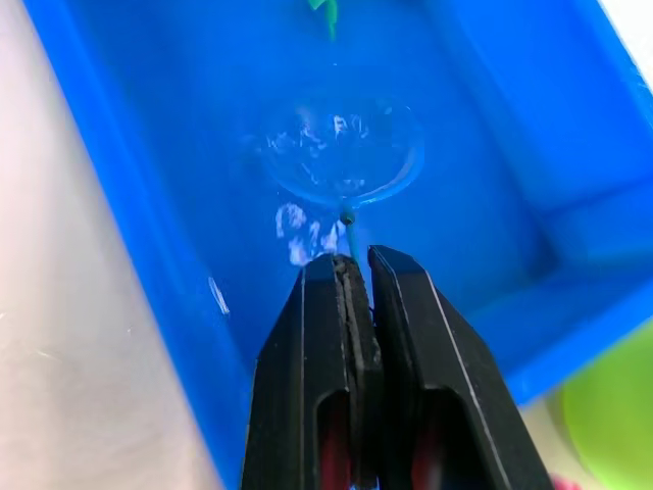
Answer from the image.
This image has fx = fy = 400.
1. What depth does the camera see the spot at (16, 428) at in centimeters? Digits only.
14.2
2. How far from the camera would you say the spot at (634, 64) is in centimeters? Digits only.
14.9
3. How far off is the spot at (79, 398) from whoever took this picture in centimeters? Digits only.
14.9
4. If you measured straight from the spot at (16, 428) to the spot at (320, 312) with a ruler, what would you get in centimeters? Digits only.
14.5
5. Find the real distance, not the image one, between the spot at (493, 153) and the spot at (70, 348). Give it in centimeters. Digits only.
20.5
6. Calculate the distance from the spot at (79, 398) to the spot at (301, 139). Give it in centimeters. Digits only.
13.4
